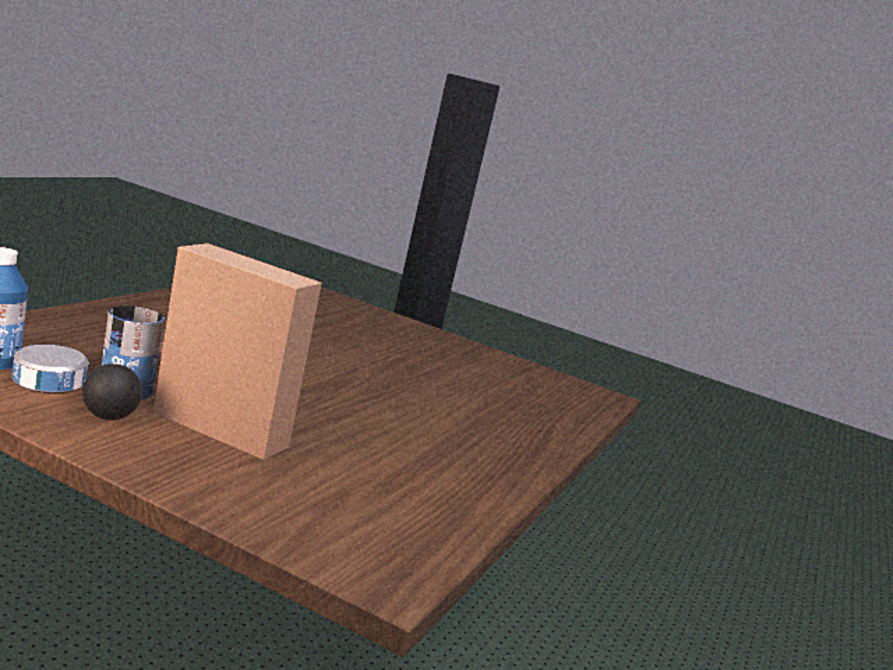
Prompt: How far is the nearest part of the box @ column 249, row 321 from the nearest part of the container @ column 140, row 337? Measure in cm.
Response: 3.3

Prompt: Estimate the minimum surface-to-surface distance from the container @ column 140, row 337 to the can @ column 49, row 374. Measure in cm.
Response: 1.6

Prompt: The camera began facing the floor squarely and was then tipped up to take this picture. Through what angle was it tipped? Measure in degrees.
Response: 74

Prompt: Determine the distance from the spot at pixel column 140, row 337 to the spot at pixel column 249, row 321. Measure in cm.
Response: 16.7

